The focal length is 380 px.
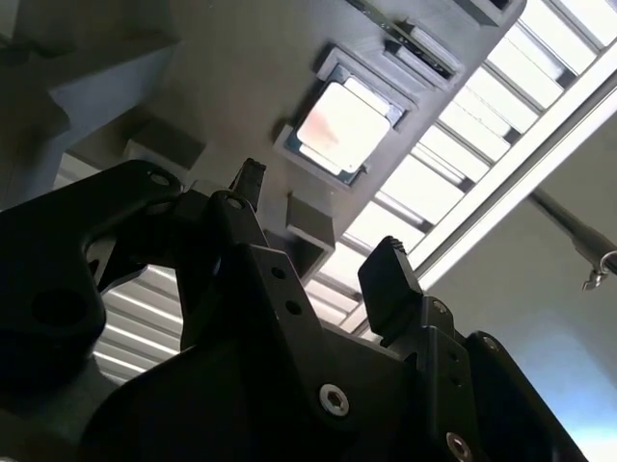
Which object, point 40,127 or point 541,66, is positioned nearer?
point 40,127

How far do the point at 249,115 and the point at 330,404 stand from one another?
191 mm

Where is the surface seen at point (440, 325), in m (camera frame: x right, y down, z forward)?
(0.038, 0.027, 0.109)

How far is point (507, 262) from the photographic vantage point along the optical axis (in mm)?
1351

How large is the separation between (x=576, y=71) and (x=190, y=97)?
0.22 metres

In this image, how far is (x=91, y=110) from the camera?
129 mm

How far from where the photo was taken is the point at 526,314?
1.50m

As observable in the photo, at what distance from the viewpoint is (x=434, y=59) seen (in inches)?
7.18

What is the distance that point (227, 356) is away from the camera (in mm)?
73

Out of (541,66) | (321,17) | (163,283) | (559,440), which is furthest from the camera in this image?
(163,283)

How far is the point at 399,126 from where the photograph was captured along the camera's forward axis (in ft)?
0.71

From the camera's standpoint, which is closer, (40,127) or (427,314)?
(40,127)

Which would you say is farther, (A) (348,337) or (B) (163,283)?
(B) (163,283)

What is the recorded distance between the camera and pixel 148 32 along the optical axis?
19.8cm

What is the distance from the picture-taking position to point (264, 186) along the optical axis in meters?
0.25

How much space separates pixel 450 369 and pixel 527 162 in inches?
8.30

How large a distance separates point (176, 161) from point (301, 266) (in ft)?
0.33

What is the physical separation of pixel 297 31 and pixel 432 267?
19.0 centimetres

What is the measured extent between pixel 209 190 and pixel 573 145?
0.781 feet

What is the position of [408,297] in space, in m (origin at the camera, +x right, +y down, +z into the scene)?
(0.033, 0.022, 0.124)

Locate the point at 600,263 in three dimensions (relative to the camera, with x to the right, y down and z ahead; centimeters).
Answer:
(30.6, 3.4, 39.5)

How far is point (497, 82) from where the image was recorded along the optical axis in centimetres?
22.0

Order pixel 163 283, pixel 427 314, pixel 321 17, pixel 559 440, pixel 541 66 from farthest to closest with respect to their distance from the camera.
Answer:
pixel 163 283
pixel 541 66
pixel 321 17
pixel 427 314
pixel 559 440
